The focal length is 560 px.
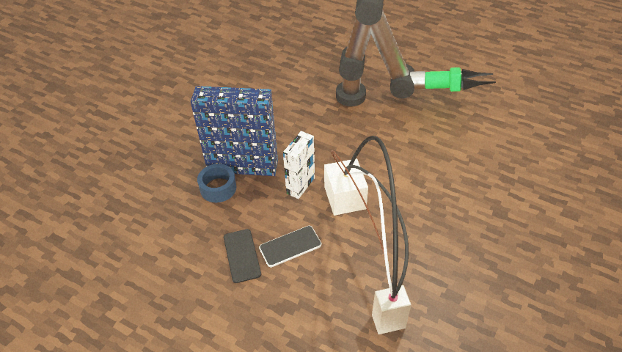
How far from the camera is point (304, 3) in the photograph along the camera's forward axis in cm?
222.1

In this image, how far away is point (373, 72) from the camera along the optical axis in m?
1.93

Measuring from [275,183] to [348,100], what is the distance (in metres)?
0.39

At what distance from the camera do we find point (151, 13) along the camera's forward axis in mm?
2194

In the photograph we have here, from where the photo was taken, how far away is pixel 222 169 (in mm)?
1584

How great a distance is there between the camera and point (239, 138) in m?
1.52

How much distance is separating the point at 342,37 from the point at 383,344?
1196 mm

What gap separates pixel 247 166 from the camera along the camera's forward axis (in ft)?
5.25

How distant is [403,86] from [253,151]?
527 mm

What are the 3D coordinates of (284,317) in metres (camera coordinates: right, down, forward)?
(-0.064, 0.339, 1.326)

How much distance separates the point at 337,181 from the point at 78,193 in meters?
0.74

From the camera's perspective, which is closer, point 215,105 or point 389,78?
point 215,105

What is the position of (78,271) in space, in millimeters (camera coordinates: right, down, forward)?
(-594, 245, 1422)

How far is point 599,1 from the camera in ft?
7.17

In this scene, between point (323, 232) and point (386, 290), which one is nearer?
point (386, 290)

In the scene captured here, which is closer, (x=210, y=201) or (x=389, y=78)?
(x=210, y=201)

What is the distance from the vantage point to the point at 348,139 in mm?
1714
